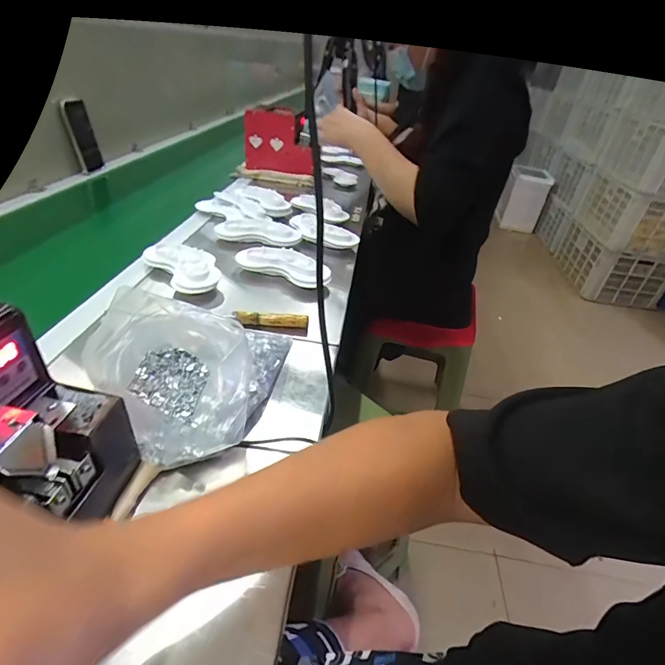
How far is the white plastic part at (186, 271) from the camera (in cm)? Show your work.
Opposite edges: (142, 258), (220, 278)
Real size ≈ 11.9 cm
Size in the image = sqrt((220 - 142)^2 + (278 - 258)^2) = 81 px
Focal length ≈ 390 px
Distance from the camera = focal length * real size / size in the image = 390 * 11.9 / 81 = 57.3 cm
